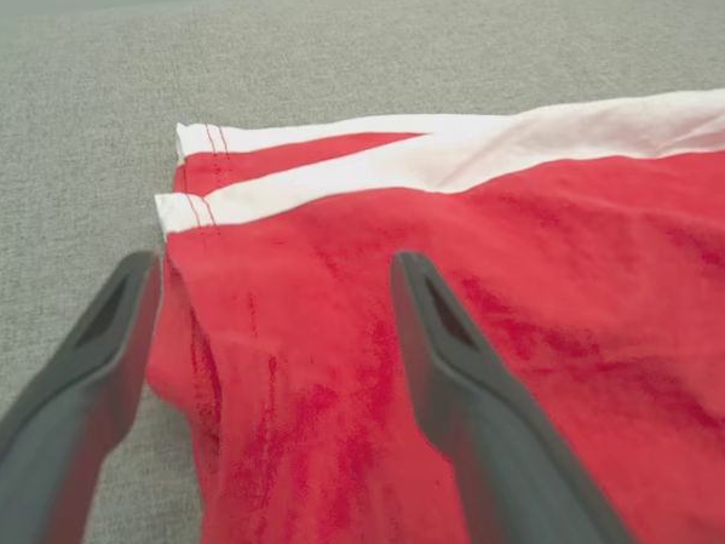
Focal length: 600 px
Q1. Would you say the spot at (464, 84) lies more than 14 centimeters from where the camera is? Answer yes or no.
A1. yes

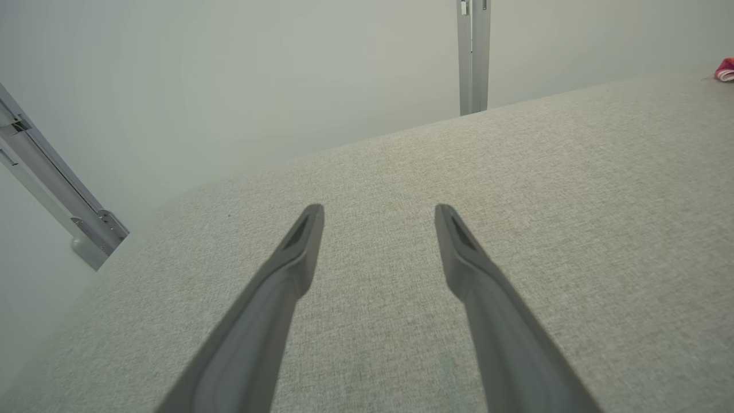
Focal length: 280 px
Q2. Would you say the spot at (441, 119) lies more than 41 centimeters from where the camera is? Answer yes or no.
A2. yes

